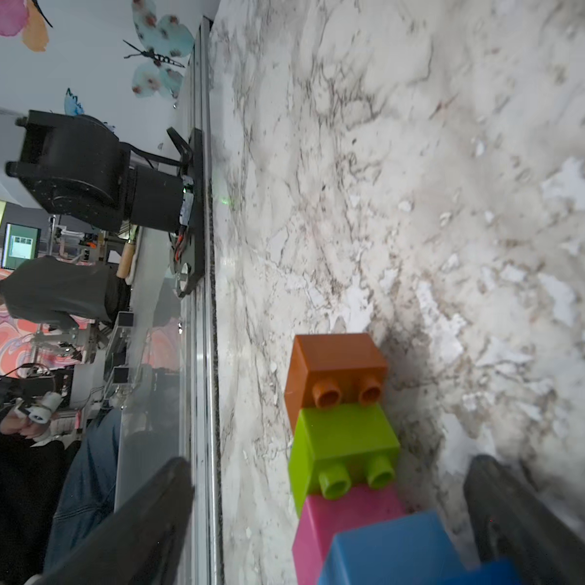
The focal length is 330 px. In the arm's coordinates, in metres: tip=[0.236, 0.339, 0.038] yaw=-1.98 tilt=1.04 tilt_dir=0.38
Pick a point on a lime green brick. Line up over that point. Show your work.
Lime green brick: at (343, 452)
Going straight down, the gripper lands at: (330, 476)
Gap right in the image ~ 0.004 m
Gap up in the image ~ 0.007 m
Image right, in the arm's axes = (cos(yaw), sin(yaw)) = (cos(-1.98), sin(-1.98)) = (-0.398, -0.917)
Image up, in the arm's axes = (-sin(yaw), cos(yaw)) = (0.917, -0.398)
Move = gap right * image right + gap up * image up = 0.004 * (-0.398, -0.917) + 0.007 * (0.917, -0.398) = (0.005, -0.006) m
Target = tip + move = (0.236, 0.339) + (0.005, -0.006) = (0.241, 0.333) m
Distance to move = sqrt(0.005**2 + (-0.006)**2) = 0.008 m
Lined up already (within 0.02 m)? 0.008 < 0.02, so yes
